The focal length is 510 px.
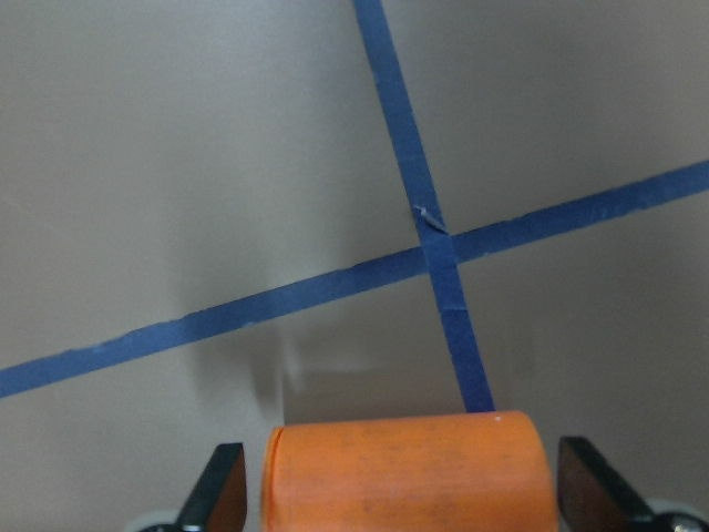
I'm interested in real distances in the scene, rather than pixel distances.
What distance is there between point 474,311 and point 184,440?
11.4 centimetres

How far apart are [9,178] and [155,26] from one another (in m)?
0.077

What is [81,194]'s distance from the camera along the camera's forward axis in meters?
0.185

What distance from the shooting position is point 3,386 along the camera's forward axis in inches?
7.38

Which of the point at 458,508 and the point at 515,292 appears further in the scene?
the point at 515,292

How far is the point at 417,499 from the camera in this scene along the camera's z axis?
141 mm

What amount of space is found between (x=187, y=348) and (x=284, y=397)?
0.128ft

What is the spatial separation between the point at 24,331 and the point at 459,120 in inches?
6.85

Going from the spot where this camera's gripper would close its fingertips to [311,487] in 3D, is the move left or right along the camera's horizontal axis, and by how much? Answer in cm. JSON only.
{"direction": "left", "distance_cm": 2.5}

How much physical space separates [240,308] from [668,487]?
0.164m

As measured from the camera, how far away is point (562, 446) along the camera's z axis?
0.464 feet

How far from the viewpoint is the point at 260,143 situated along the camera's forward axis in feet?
0.597

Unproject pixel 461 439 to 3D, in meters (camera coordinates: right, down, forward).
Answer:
(0.030, 0.050, 0.150)

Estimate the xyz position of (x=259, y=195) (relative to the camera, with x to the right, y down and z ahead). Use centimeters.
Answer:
(-3.5, -2.6, 18.3)

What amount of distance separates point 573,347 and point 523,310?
0.022m

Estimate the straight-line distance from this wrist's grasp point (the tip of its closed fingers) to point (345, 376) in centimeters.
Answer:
3.4

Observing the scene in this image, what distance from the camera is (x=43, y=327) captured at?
18.7cm

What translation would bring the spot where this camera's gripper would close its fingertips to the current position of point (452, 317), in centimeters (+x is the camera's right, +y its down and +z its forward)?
(2.1, -4.0, 2.1)

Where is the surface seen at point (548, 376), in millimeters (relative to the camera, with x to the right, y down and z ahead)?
(67, 38, 181)

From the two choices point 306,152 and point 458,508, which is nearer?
point 458,508

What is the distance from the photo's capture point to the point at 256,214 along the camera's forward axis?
0.600 feet

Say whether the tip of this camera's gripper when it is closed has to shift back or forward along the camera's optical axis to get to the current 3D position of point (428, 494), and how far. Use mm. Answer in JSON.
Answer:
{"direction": "back", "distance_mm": 19}

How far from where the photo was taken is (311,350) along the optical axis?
183mm

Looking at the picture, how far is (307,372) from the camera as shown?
184mm
